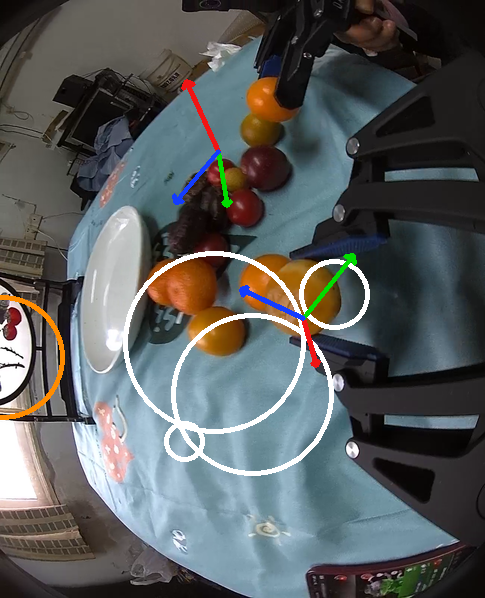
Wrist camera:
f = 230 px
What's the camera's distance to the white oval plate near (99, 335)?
345 mm.
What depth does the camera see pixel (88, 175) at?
949 mm.
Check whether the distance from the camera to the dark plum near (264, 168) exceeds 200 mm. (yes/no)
No.
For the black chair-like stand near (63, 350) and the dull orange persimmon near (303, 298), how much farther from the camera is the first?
344 mm.
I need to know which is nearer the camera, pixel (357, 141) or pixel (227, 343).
Pixel (357, 141).
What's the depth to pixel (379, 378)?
64 mm.
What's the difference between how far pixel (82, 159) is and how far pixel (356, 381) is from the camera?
1011 mm.
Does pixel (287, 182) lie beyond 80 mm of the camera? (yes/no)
Yes.
